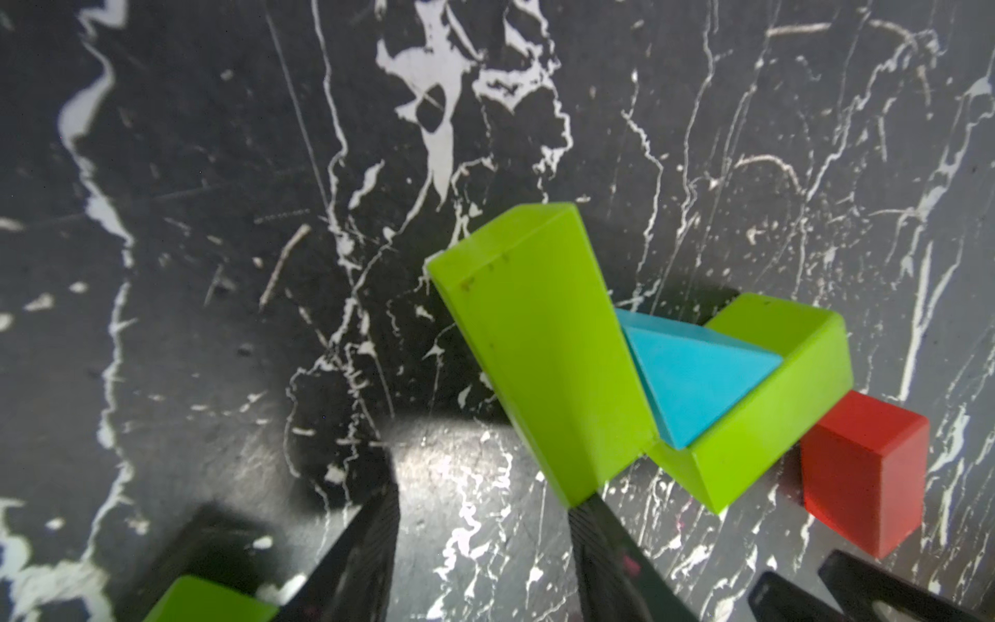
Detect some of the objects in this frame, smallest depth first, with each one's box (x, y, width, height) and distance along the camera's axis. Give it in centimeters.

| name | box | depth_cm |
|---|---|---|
| blue triangular block | [616, 309, 166, 140] | 8.3 |
| green rectangular block | [647, 293, 206, 220] | 9.4 |
| red block | [801, 391, 128, 168] | 12.7 |

